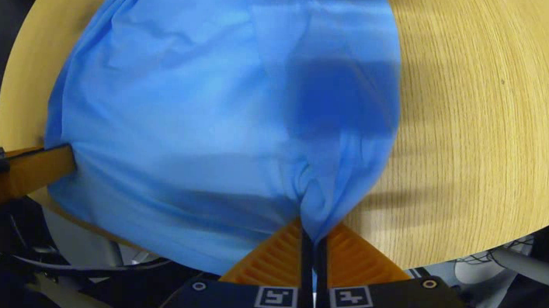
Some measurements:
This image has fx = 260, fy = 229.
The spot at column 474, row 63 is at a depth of 116mm.
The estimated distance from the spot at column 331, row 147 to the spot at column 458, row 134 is 80mm.
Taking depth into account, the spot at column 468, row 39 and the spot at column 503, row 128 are 76mm apart.
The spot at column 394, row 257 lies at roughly 131mm from the camera.
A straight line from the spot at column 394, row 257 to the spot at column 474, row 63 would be 155mm long.
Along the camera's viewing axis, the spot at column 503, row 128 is 112mm out.
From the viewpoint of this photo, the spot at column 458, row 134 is 121mm away.
